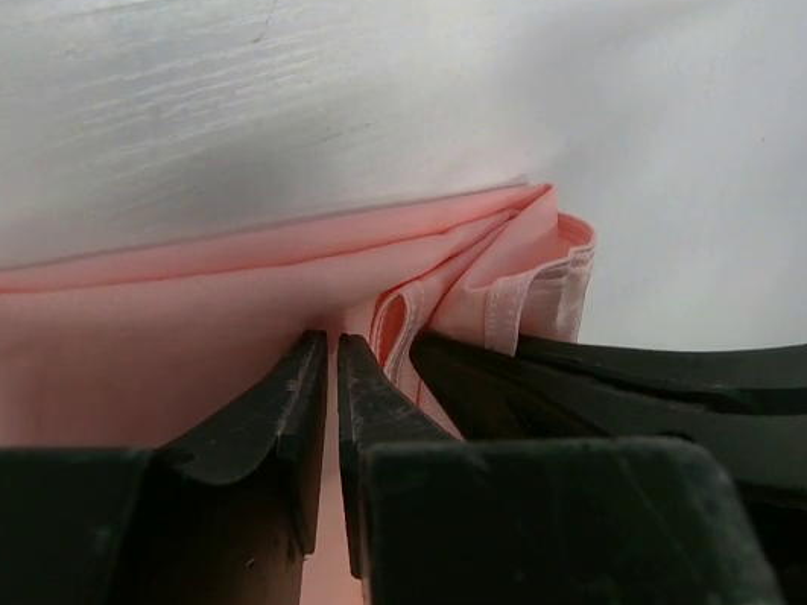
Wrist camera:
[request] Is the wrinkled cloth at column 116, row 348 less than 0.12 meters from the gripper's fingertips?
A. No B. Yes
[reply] B
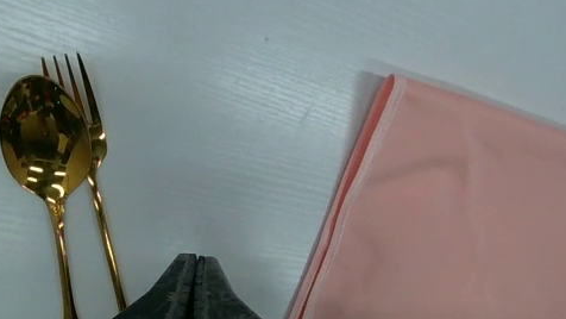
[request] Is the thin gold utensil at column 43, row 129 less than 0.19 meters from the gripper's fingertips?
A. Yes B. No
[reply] A
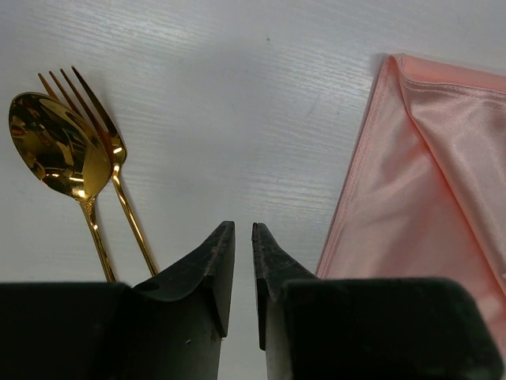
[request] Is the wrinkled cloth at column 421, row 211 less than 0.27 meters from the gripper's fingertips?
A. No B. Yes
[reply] B
